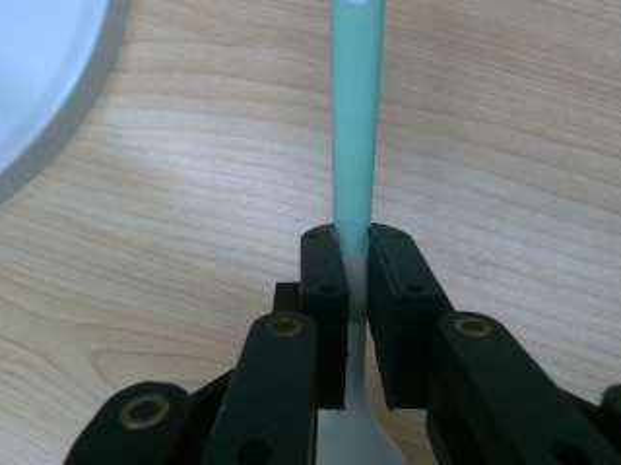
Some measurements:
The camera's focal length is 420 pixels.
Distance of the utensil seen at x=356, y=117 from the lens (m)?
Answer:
0.085 m
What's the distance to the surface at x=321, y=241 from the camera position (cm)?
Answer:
9.5 cm
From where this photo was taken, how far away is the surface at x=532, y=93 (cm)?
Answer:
14.8 cm
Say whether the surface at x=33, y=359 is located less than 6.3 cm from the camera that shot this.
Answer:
no
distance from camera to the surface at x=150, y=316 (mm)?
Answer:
153 mm
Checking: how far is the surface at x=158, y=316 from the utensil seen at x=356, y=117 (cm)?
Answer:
10.8 cm
